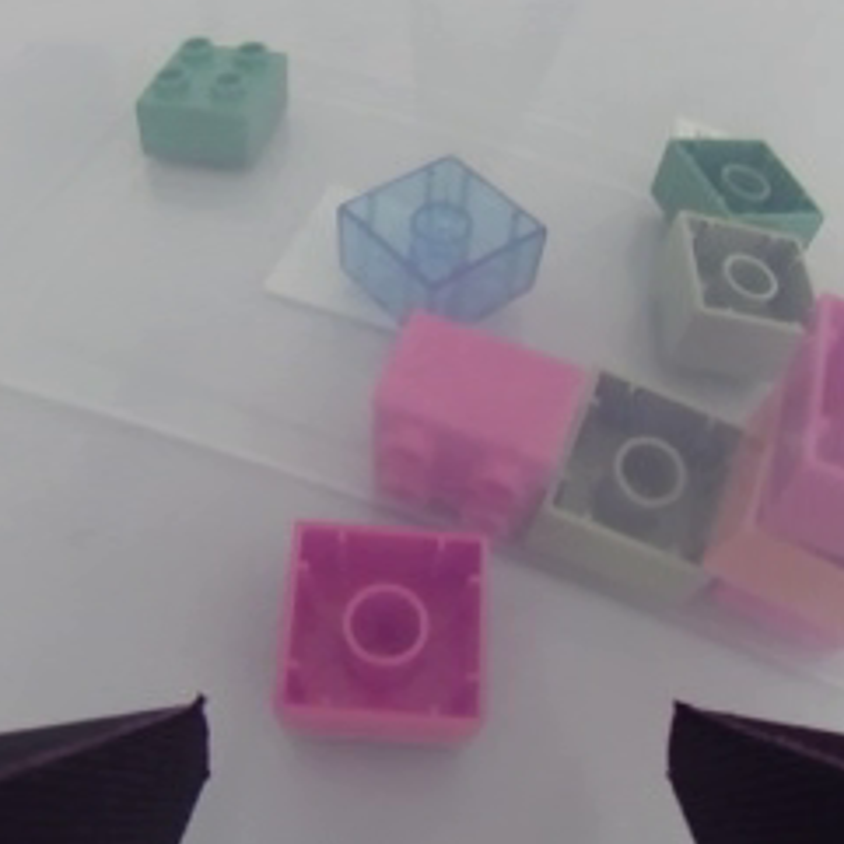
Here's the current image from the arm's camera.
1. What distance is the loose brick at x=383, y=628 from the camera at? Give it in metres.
0.128 m or so.
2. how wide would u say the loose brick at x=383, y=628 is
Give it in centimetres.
Something like 3.1 cm.
